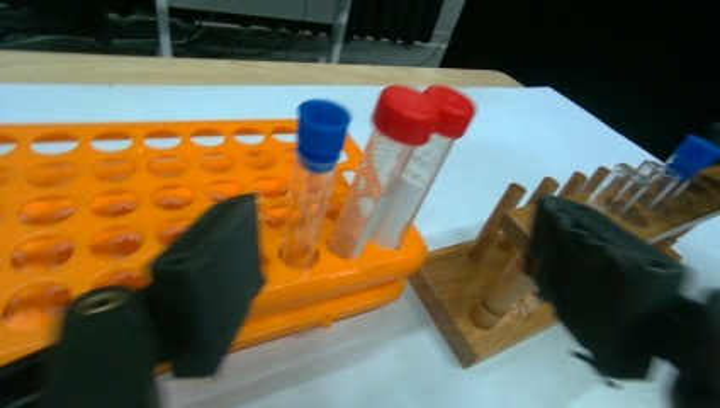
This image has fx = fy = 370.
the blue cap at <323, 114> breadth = 14 mm
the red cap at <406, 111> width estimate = 19 mm
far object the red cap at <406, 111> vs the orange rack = The orange rack
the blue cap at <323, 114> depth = 114 mm
